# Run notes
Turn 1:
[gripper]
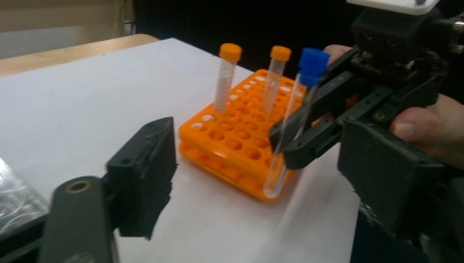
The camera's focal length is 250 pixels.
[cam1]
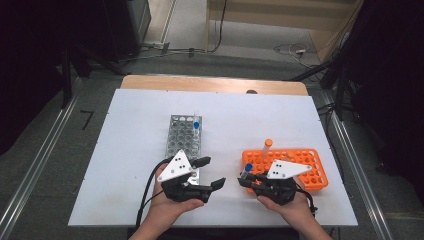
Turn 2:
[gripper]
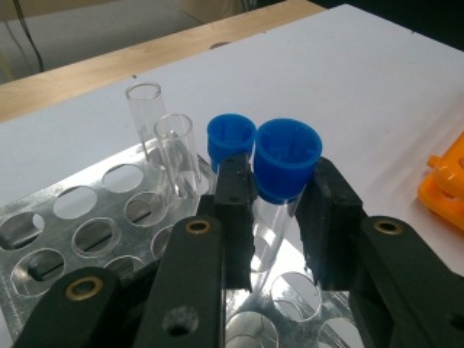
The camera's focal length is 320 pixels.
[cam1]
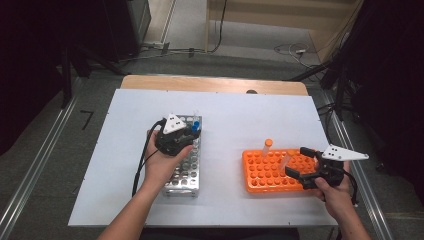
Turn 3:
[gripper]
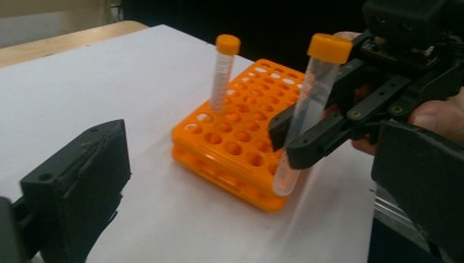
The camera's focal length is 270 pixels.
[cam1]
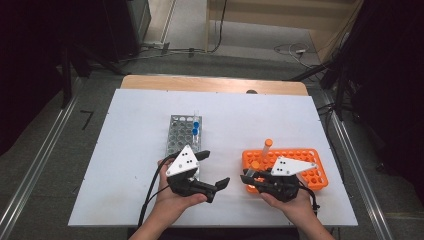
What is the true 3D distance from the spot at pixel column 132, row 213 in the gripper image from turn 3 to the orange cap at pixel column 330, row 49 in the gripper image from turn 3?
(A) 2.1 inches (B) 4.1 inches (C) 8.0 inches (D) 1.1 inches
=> (C)
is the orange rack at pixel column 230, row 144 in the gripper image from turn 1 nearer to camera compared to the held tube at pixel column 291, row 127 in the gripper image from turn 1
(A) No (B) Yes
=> (A)
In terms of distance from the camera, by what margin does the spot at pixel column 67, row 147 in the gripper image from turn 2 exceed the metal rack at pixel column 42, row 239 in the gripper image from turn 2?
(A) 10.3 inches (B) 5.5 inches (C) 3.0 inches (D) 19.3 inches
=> (B)
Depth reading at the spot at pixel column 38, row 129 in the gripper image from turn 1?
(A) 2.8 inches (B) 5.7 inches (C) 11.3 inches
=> (C)
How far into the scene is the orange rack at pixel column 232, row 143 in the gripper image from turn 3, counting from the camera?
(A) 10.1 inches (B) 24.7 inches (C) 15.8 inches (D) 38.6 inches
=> (A)
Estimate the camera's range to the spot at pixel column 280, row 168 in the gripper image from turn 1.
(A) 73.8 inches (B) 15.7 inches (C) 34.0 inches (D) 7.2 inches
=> (D)
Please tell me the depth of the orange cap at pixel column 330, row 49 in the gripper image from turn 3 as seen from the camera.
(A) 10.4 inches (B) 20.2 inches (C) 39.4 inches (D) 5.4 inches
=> (D)
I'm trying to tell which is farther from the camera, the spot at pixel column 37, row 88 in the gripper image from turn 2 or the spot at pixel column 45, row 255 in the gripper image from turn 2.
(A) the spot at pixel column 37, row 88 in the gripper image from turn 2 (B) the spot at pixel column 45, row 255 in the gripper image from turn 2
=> (A)
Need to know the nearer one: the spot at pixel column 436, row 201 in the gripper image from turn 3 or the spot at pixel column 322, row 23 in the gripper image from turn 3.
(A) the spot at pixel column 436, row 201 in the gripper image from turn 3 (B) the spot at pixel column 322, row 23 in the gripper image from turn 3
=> (A)
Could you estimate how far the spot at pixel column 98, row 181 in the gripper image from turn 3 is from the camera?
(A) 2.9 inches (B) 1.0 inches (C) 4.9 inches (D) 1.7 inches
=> (A)
